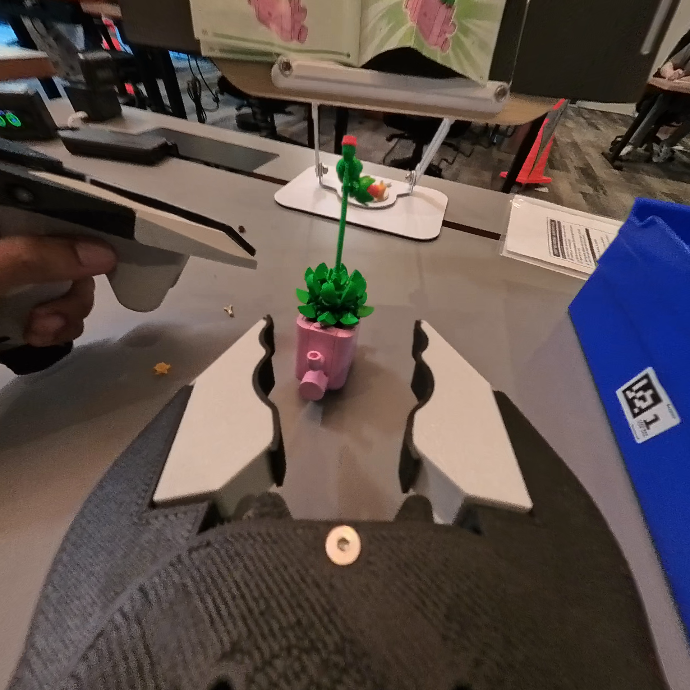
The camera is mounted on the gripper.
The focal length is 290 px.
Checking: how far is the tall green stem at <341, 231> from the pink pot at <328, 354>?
71 mm
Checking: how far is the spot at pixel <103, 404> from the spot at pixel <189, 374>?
51 mm
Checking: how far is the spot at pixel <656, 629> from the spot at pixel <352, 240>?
359 mm
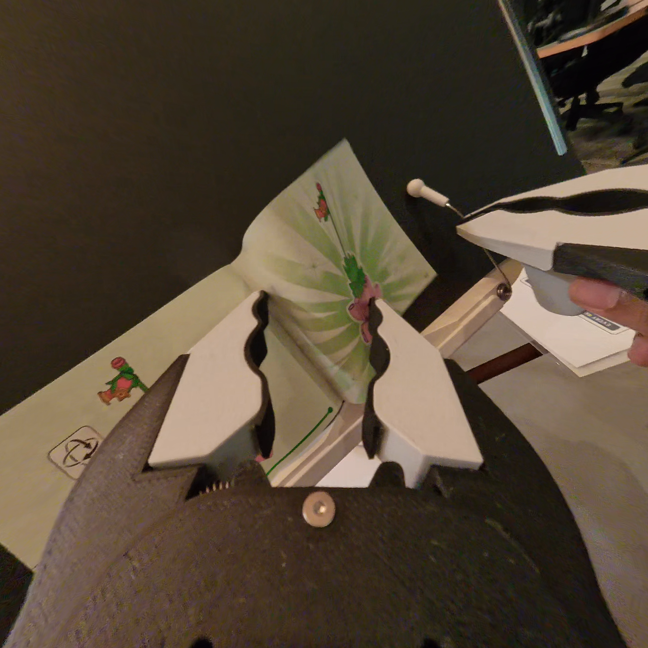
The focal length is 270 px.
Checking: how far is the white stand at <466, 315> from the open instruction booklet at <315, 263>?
102 mm
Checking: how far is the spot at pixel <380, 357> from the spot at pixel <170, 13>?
188 mm
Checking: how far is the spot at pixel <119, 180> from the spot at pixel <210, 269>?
55 mm
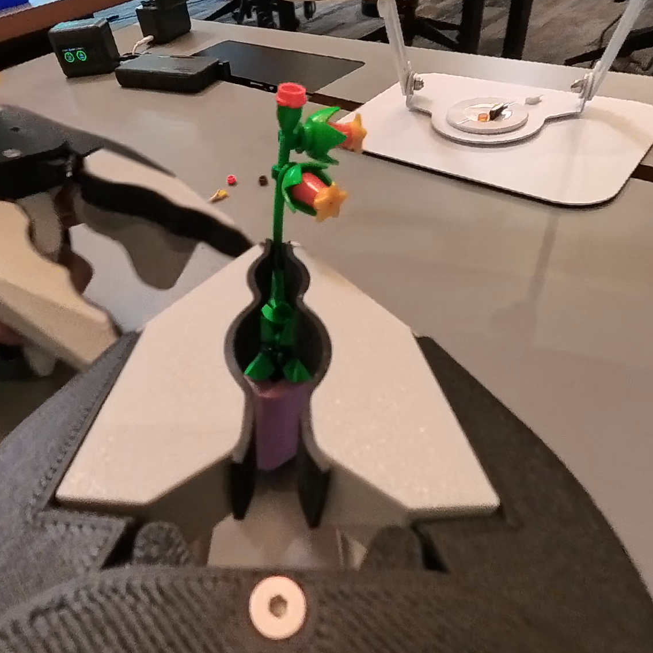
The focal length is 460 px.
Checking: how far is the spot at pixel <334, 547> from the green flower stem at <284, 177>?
136 mm
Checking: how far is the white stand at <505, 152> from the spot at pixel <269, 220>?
184 mm
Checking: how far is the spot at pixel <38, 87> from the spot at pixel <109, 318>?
632 mm
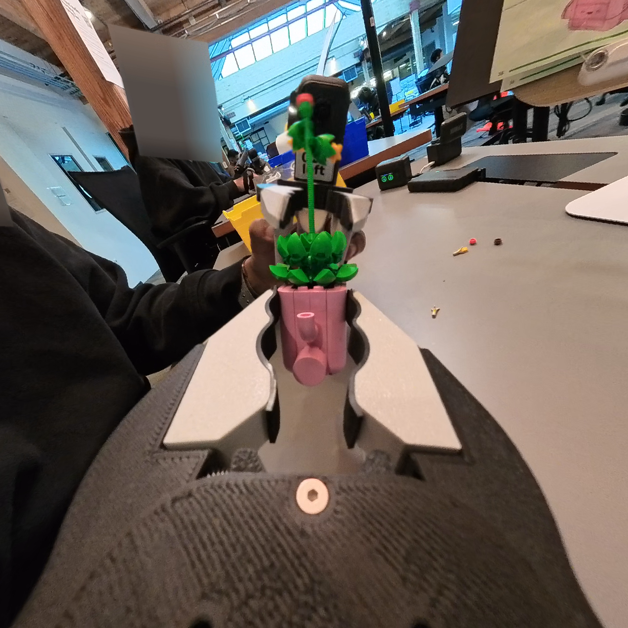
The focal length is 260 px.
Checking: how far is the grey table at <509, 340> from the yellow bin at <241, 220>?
556 mm
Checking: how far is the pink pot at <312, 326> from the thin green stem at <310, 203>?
74 mm
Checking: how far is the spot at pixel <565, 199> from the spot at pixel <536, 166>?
163 mm
